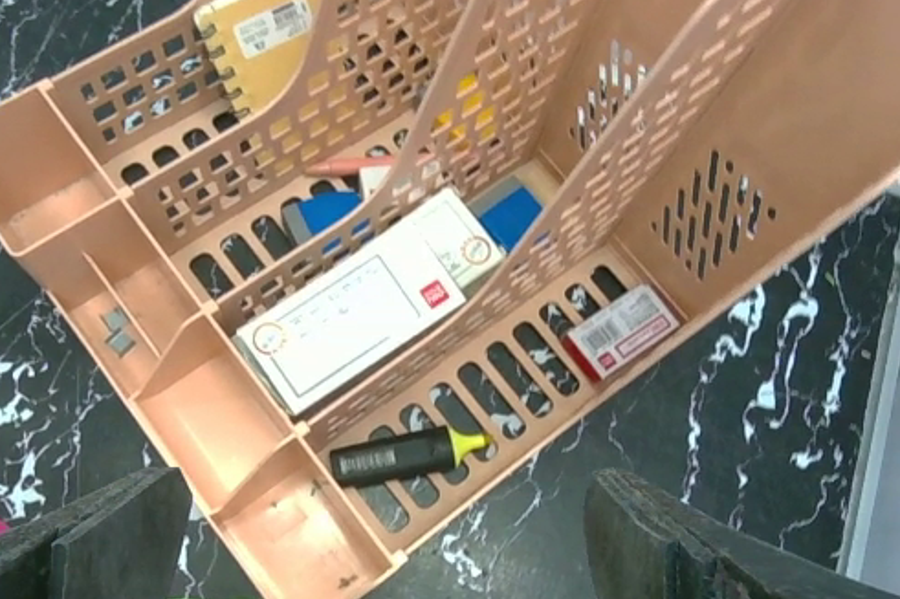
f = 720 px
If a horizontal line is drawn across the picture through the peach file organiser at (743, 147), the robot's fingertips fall below it.
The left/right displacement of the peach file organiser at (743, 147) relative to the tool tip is 17.3 centimeters right.
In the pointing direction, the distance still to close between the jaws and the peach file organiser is 23.7 centimeters.
